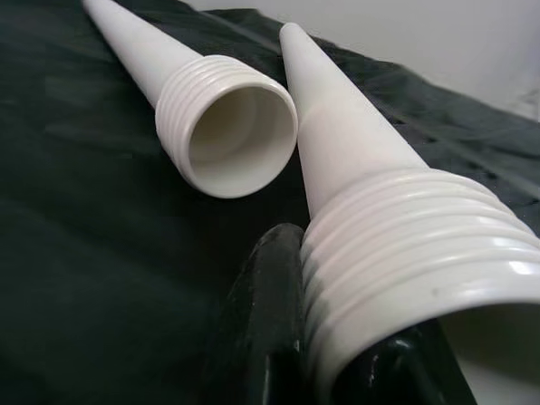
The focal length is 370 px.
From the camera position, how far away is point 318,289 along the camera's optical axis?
6.7 centimetres

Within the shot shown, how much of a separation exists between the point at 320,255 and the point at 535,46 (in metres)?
1.073

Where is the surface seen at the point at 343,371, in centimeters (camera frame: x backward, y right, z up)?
(-6.1, 1.2, -2.8)

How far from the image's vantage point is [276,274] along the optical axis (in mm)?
65

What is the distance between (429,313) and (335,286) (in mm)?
16

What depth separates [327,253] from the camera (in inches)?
2.76

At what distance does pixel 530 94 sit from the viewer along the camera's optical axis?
90.3 cm

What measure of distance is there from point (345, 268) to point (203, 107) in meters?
0.080

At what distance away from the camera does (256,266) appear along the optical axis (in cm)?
6.9

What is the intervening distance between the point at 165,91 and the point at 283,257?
9.9 centimetres

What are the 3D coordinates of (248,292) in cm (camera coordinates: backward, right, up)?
(-6.4, -0.4, -1.6)

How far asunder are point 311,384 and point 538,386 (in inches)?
1.77

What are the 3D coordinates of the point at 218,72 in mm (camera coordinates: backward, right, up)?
(-136, -19, 49)

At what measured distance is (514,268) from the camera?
6.4 centimetres

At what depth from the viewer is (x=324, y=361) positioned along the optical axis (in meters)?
0.061

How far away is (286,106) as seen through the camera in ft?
0.481

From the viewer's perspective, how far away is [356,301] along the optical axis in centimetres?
6.0
